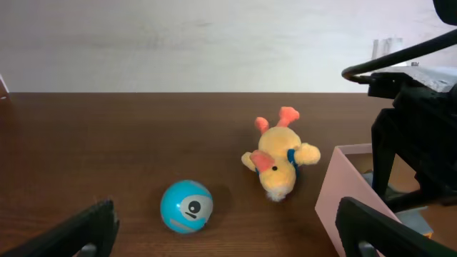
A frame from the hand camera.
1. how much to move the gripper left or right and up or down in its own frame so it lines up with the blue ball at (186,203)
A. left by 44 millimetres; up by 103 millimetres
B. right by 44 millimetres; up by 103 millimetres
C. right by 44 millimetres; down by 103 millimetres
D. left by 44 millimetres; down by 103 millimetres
D
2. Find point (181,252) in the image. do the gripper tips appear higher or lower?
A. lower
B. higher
B
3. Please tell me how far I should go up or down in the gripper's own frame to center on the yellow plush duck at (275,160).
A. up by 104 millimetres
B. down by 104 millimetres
B
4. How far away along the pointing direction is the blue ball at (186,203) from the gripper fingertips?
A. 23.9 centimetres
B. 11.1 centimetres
B
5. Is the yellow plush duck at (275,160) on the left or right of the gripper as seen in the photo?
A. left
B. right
B
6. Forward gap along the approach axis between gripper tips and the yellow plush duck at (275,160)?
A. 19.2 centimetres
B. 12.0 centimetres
A
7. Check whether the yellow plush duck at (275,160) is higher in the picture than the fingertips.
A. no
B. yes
B
